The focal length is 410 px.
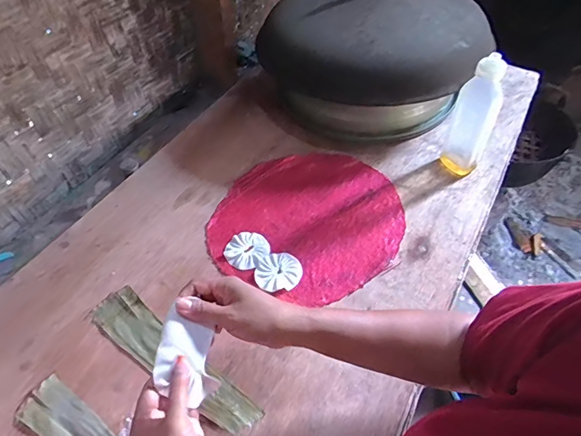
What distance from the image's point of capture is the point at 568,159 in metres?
1.85

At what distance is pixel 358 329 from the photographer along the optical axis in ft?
1.47

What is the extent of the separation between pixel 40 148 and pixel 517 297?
884 millimetres

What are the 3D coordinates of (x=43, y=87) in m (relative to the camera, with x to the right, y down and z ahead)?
(-0.474, -0.251, 0.797)

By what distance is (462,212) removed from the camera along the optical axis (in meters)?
0.74

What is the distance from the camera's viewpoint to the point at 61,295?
662 mm

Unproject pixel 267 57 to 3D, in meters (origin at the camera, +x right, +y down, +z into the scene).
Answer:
(-0.049, -0.338, 0.875)

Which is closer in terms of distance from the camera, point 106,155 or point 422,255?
point 422,255

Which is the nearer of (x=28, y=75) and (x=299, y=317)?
(x=299, y=317)

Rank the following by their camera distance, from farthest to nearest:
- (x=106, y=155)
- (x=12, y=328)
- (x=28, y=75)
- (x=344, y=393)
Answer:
(x=106, y=155) > (x=28, y=75) > (x=12, y=328) > (x=344, y=393)

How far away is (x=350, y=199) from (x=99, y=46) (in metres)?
0.61

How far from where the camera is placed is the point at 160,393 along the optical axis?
407 millimetres

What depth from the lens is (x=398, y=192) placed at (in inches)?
30.56

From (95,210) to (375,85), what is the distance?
1.889 ft

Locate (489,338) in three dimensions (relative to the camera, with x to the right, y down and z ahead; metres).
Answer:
(0.184, 0.112, 0.384)

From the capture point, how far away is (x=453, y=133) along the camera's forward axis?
0.79 m

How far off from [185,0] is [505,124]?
2.539ft

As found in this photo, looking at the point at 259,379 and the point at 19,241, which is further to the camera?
the point at 19,241

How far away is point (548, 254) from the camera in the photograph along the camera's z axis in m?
1.75

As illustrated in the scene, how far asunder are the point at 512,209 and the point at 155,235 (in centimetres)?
170.0

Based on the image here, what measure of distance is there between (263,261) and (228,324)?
26.1 centimetres

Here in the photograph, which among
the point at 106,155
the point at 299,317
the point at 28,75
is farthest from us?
the point at 106,155

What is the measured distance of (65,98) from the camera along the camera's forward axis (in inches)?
33.46
